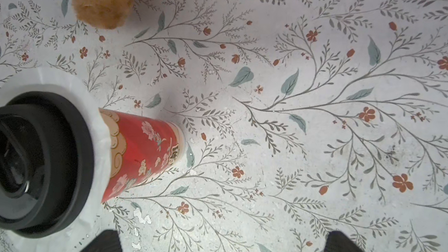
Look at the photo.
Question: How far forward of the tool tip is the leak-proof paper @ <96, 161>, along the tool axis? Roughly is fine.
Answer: about 0.06 meters

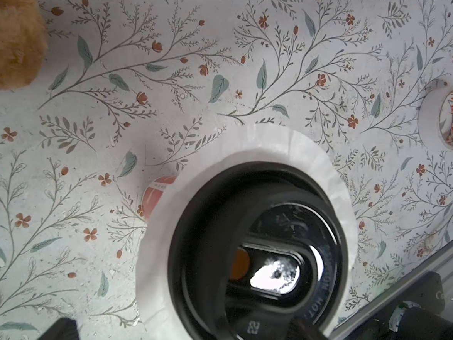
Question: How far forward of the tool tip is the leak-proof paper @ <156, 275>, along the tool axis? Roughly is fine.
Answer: about 0.02 meters

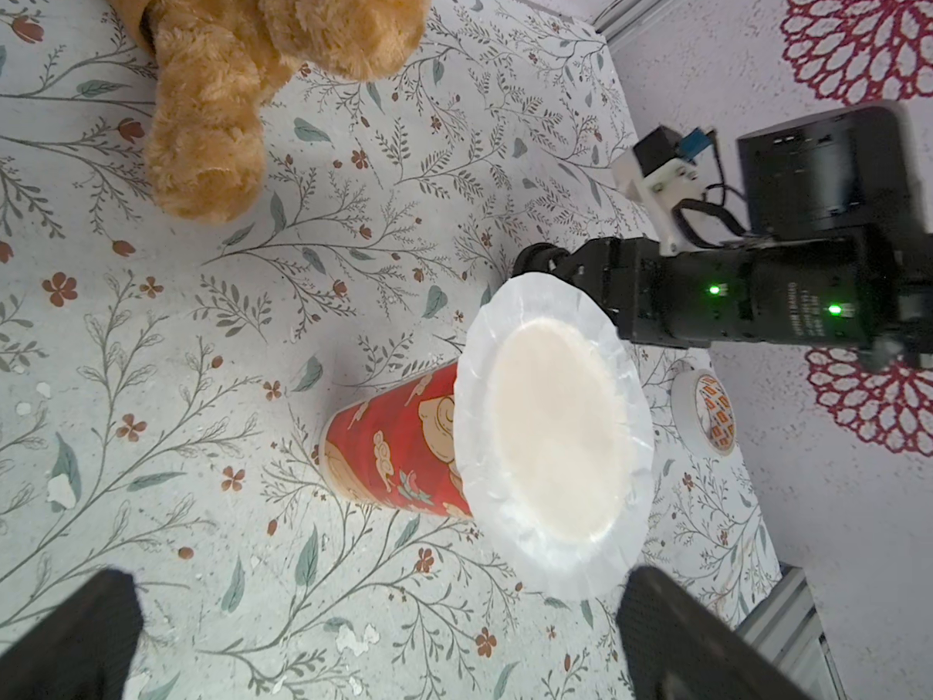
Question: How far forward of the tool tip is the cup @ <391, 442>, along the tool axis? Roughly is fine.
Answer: about 0.14 meters

